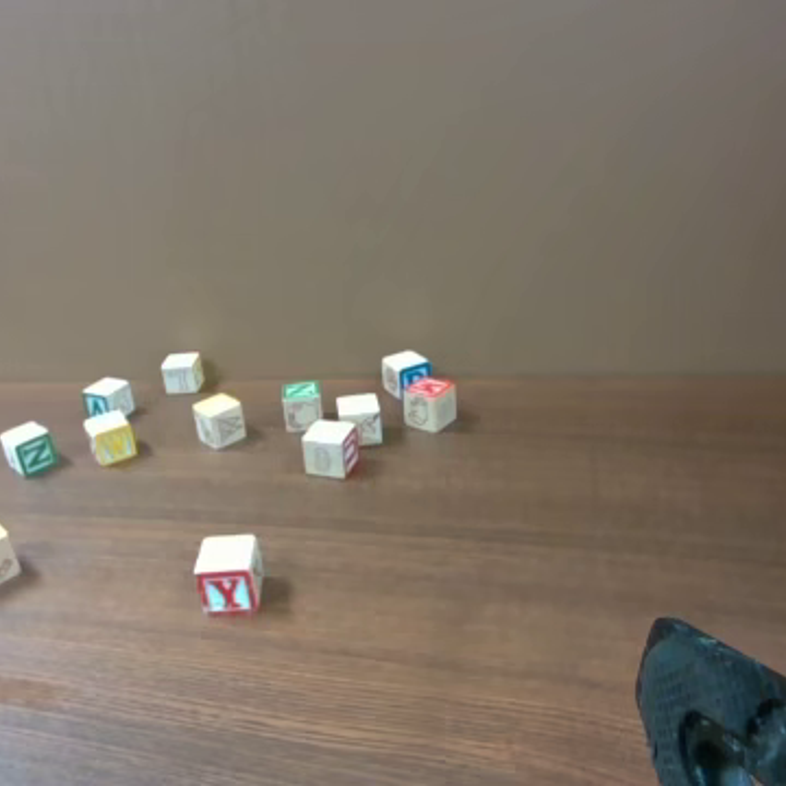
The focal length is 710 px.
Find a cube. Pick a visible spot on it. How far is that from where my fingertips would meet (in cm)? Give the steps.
Where the fingertips would meet: at (297, 650), depth ≈ 9.5 cm
Cube: at (230, 557), depth ≈ 38.2 cm
Ahead = object depth - fingertip depth = 38.2 - 9.5 = 28.7 cm
Right of the fingertips ≈ -3.7 cm
Down from the fingertips ≈ 5.5 cm
Total distance = √(ahead² + right² + down²) = √(28.7² + (-3.7)² + 5.5²) = 29.5 cm
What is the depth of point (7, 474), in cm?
56.7
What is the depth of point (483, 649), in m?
0.34
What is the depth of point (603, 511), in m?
0.43
